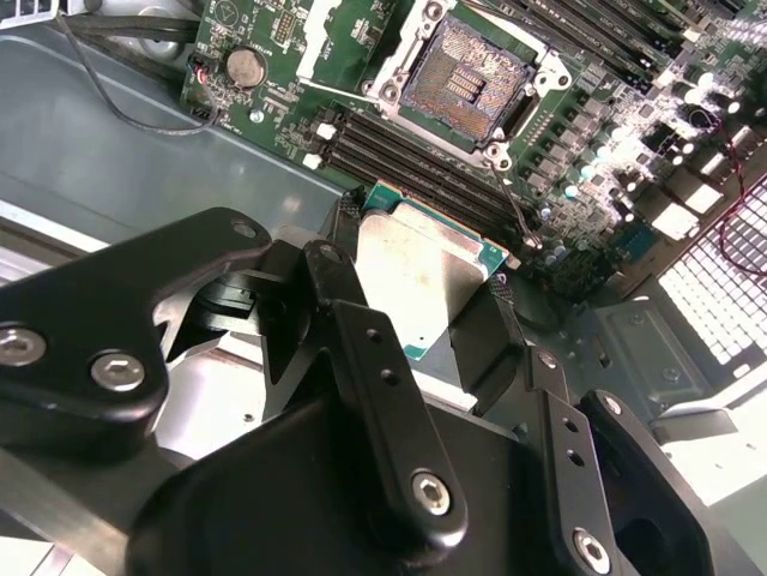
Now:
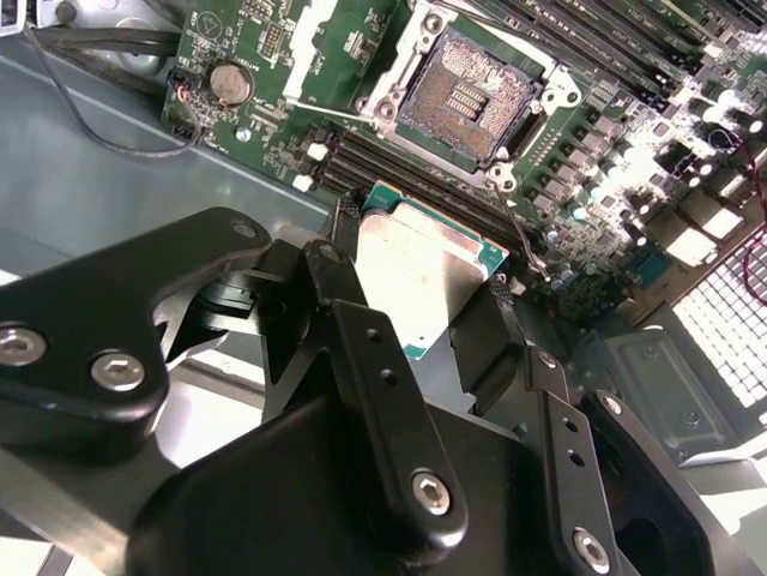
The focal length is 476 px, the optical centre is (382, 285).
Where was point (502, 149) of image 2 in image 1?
[498, 129]
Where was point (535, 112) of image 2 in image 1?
[528, 94]
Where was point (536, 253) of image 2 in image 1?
[530, 229]
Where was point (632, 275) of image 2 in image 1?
[621, 251]
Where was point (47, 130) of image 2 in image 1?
[78, 109]
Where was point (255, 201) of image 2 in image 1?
[268, 177]
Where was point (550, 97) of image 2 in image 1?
[542, 80]
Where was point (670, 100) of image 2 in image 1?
[653, 82]
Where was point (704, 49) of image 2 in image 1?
[683, 34]
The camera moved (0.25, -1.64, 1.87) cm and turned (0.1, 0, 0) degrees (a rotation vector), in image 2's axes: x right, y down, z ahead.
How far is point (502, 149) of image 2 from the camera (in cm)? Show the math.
Match in image 1: (498, 129)
Lens distortion: small
Without the rotation = (498, 129) rotated by (-0.1, 0, 0) degrees = (498, 130)
Disparity in y = 130 − 149 = -19 px
Pixels from centre = 130 − 285 = -155 px
Depth = (focal length × move down − pixels from centre × move ahead) / disparity = (476 × (-1.64) − (-155) × 1.87) / (-19) = (-780.64 − (-289.85)) / (-19) = -490.79 / (-19) = 25.8 cm
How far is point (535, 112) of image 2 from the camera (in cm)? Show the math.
Match in image 1: (528, 94)
Lens distortion: small
Without the rotation = (528, 94) rotated by (-0.1, 0, 0) degrees = (528, 95)
Disparity in y = 95 − 112 = -17 px
Pixels from centre = 95 − 285 = -190 px
Depth = (focal length × move down − pixels from centre × move ahead) / disparity = (476 × (-1.64) − (-190) × 1.87) / (-17) = (-780.64 − (-355.3)) / (-17) = -425.34 / (-17) = 25.0 cm
